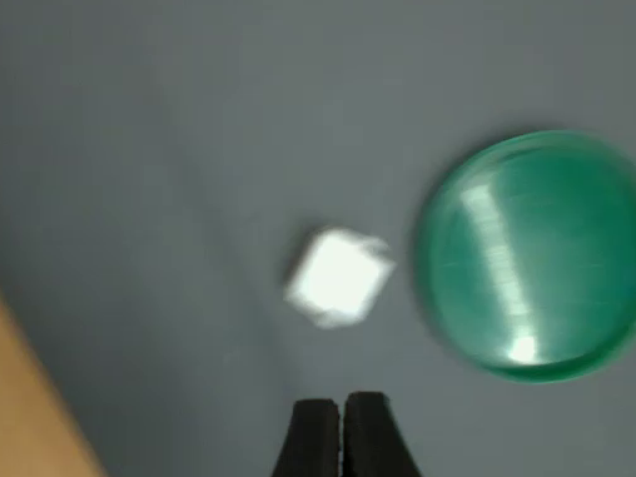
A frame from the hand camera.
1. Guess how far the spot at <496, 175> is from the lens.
I'd say 25.1 centimetres.
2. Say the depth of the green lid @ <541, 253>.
The green lid @ <541, 253> sits about 25.7 centimetres away.
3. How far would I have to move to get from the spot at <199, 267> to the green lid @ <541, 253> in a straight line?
I get 11.4 centimetres.
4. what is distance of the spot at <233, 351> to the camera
24.6 centimetres, roughly.
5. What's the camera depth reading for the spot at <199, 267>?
It's roughly 24.1 centimetres from the lens.
